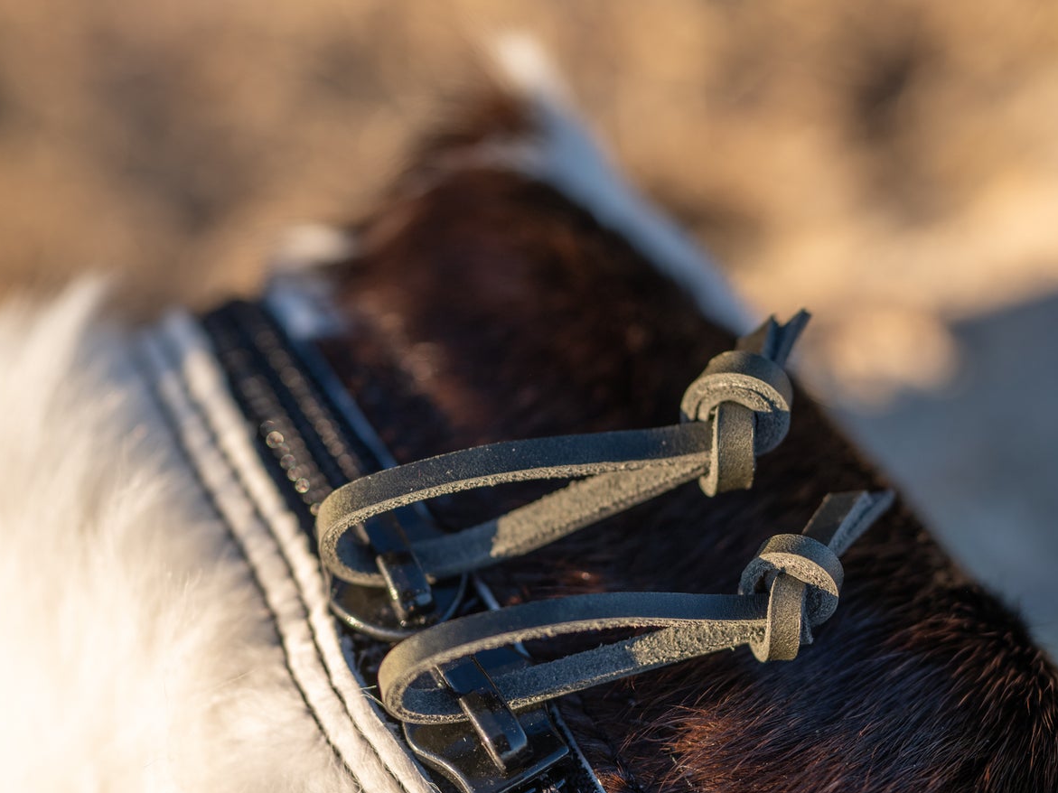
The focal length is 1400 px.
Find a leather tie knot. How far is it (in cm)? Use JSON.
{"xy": [738, 415], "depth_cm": 15.9}
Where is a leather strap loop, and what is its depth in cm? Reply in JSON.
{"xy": [659, 616], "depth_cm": 14.8}
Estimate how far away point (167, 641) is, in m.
0.161
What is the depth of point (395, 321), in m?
0.199
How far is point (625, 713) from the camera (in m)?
0.155
